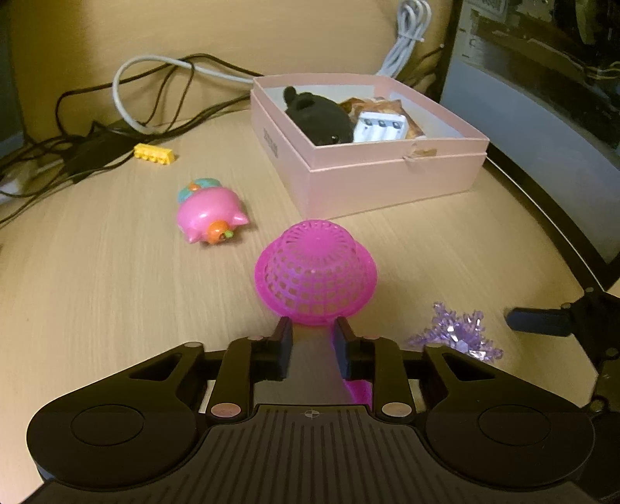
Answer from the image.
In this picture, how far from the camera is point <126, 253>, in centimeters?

I'd estimate 20.7 cm.

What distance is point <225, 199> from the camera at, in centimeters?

About 20.4 cm from the camera.

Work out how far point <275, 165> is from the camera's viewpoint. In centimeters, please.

Around 28.2 cm.

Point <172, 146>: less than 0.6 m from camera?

yep

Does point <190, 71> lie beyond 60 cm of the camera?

nope

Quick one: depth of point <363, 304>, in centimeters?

18.0 cm from the camera.

